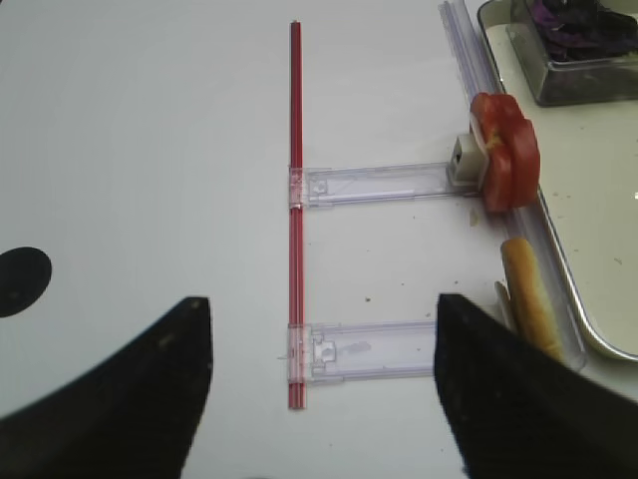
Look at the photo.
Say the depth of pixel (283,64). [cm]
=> 49.8 centimeters.
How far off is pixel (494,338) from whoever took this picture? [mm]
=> 93 millimeters.
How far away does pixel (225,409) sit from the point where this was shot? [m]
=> 0.316 meters.
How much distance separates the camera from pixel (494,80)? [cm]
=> 44.9 centimeters.
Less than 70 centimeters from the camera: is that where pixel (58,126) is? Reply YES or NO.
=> YES.
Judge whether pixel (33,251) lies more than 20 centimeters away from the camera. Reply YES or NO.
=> YES.
